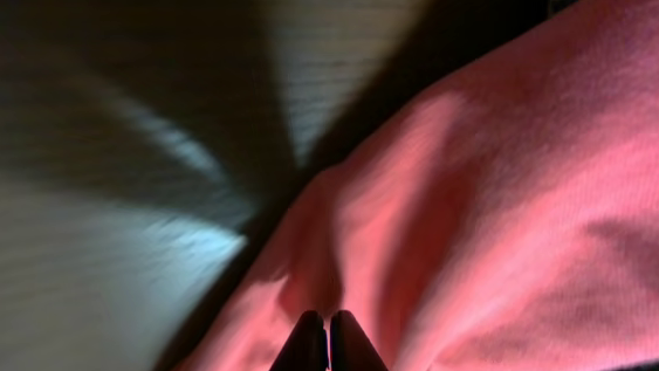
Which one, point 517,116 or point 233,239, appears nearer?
point 517,116

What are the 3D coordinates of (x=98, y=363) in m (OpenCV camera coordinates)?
(-0.065, 0.050, 0.104)

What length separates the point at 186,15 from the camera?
6.1cm

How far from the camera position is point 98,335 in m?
0.098

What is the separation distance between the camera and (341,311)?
93mm

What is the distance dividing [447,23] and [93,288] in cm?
9.9

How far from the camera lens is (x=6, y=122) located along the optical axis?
6.1 cm

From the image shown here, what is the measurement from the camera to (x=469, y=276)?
2.96 inches

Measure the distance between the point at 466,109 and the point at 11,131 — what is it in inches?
3.04

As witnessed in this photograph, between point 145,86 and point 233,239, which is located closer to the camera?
point 145,86

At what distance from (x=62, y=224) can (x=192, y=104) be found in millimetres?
36

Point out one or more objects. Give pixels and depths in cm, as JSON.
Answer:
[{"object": "table", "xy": [80, 275], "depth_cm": 8.4}, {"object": "clothes", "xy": [513, 218], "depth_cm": 6.6}]

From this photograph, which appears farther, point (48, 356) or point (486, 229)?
point (48, 356)

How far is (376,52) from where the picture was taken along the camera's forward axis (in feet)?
0.254

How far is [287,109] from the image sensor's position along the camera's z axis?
0.078 m

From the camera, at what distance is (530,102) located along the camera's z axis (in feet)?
0.203

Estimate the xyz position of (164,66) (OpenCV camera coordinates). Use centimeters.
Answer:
(-2.8, -2.0, 6.5)

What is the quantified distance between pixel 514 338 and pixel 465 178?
43 millimetres
